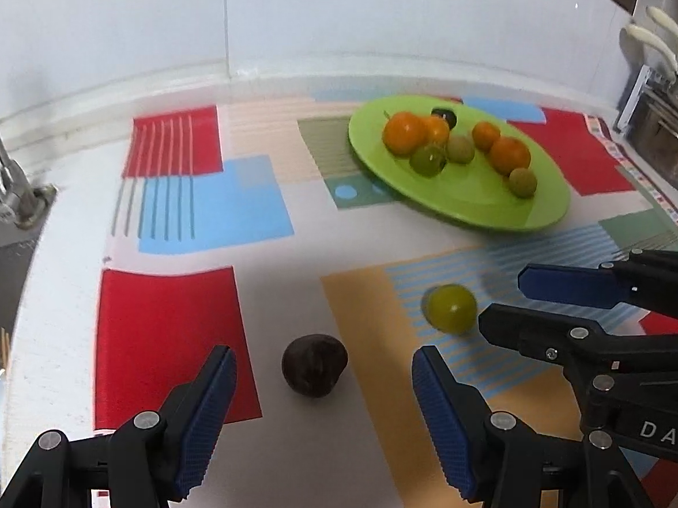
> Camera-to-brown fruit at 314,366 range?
Around 5.9 inches
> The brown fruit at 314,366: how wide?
Around 1.1 inches
